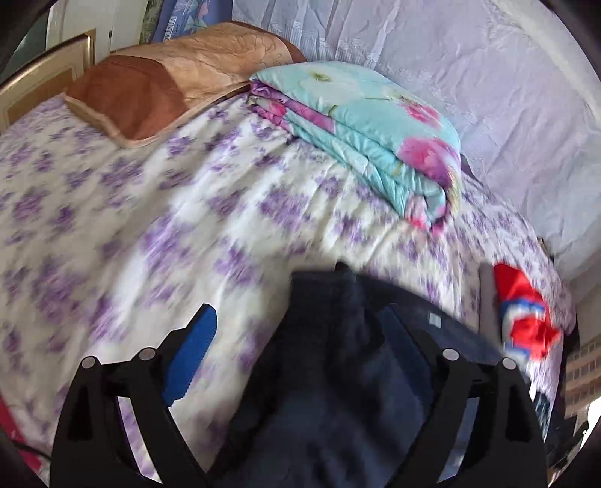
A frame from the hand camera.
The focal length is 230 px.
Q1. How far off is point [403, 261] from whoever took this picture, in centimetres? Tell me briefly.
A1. The distance from the camera to point [403, 261] is 30.5 cm.

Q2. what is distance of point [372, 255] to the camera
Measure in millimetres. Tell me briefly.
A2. In camera coordinates, point [372, 255] has a depth of 295 mm.

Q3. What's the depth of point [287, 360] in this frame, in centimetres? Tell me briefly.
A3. Looking through the camera, point [287, 360] is about 18.5 cm away.

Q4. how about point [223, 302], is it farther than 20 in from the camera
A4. nope

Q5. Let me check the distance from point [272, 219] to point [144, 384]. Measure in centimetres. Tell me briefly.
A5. Straight-line distance, point [272, 219] to point [144, 384]: 22.8 cm.

